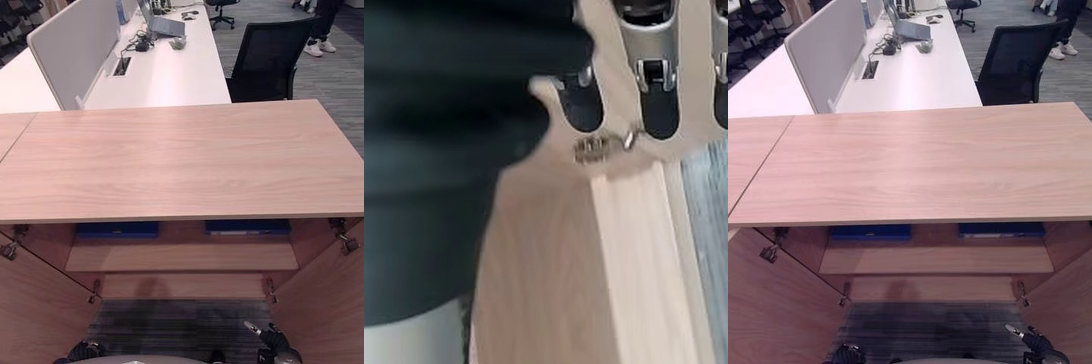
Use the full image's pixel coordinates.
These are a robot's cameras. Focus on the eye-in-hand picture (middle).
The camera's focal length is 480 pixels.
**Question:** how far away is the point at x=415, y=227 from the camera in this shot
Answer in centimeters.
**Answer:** It's 5.4 cm away.

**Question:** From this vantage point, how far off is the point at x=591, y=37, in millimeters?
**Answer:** Roughly 70 mm.

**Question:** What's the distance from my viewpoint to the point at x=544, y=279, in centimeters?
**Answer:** Looks like 68.2 cm.

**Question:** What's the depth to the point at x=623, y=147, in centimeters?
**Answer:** About 55.5 cm.

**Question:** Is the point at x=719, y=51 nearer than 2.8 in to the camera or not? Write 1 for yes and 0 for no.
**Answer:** 0

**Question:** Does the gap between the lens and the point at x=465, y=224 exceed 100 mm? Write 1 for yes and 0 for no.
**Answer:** 0

